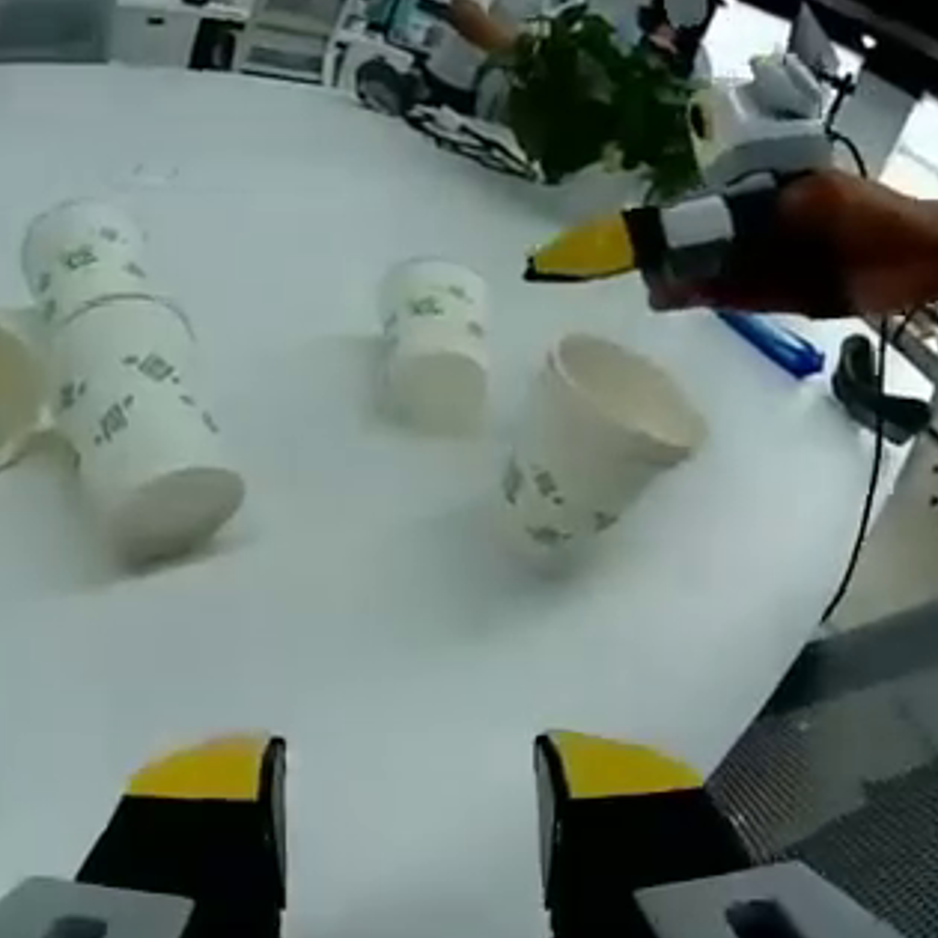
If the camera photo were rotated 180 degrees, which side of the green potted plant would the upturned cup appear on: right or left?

right

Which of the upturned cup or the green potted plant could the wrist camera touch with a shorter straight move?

the upturned cup

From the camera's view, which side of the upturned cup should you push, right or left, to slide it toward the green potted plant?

left

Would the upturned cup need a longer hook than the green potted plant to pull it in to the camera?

no

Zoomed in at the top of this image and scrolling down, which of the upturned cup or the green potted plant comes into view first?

the green potted plant

